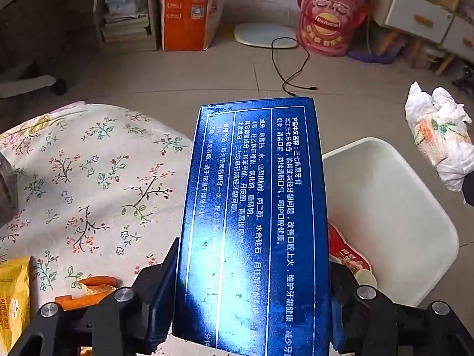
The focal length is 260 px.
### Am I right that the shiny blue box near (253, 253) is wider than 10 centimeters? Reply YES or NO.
NO

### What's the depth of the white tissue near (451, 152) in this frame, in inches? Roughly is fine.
4 inches

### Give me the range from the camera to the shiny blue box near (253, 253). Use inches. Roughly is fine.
3 inches

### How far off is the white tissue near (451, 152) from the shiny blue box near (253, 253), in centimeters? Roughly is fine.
10 centimeters

